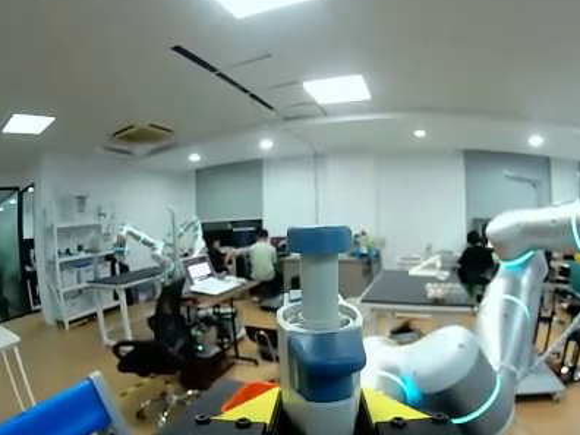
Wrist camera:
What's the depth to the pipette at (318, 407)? 7 cm
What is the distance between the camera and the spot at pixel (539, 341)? 235 cm
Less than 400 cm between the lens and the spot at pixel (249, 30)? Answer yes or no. yes
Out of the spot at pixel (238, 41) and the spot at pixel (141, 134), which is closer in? the spot at pixel (238, 41)
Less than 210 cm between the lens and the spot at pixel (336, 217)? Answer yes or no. no
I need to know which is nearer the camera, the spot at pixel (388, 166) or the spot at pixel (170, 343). the spot at pixel (170, 343)
